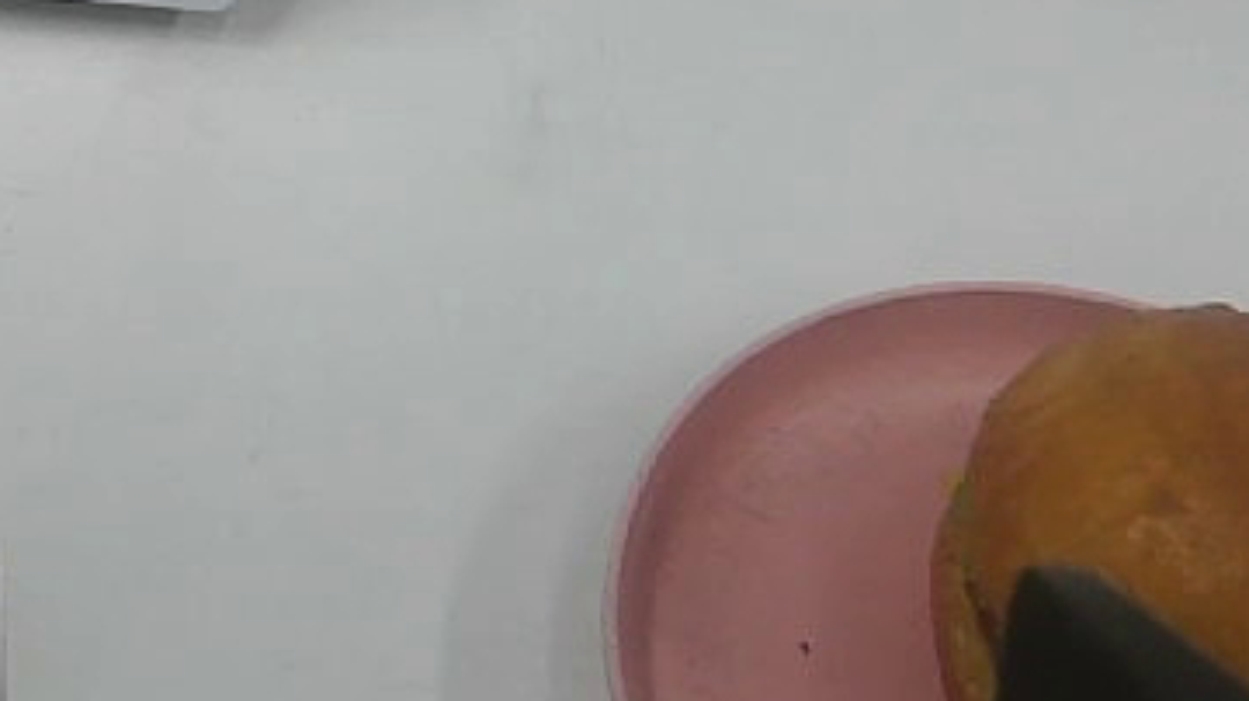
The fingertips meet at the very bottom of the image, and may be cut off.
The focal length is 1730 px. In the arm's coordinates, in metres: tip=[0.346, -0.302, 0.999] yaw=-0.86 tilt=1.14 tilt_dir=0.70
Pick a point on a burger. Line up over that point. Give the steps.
Burger: pixel (1247, 511)
Going straight down, the gripper lands: below the image
Offset right in the image ≈ 0.132 m
Offset up in the image ≈ 0.112 m
Image right, in the arm's axes = (cos(yaw), sin(yaw)) = (cos(-0.86), sin(-0.86)) = (0.652, -0.758)
Image up, in the arm's axes = (-sin(yaw), cos(yaw)) = (0.758, 0.652)
Move = offset right * image right + offset up * image up = 0.132 * (0.652, -0.758) + 0.112 * (0.758, 0.652) = (0.171, -0.027) m
Goal = tip + move = (0.346, -0.302) + (0.171, -0.027) = (0.517, -0.329) m
Length of the move = sqrt(0.171^2 + (-0.027)^2) = 0.173 m
Lined up to begin with (within 0.02 m)? 0.173 >= 0.02, so no
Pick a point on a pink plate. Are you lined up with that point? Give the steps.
Pink plate: pixel (775, 605)
Going straight down, the gripper lands: below the image
Offset right in the image ≈ 0.069 m
Offset up in the image ≈ 0.154 m
Image right, in the arm's axes = (cos(yaw), sin(yaw)) = (cos(-0.86), sin(-0.86)) = (0.652, -0.758)
Image up, in the arm's axes = (-sin(yaw), cos(yaw)) = (0.758, 0.652)
Move = offset right * image right + offset up * image up = 0.069 * (0.652, -0.758) + 0.154 * (0.758, 0.652) = (0.162, 0.048) m
Goal = tip + move = (0.346, -0.302) + (0.162, 0.048) = (0.508, -0.254) m
Length of the move = sqrt(0.162^2 + 0.048^2) = 0.169 m
Lined up (within 0.02 m)? 0.169 >= 0.02, so no
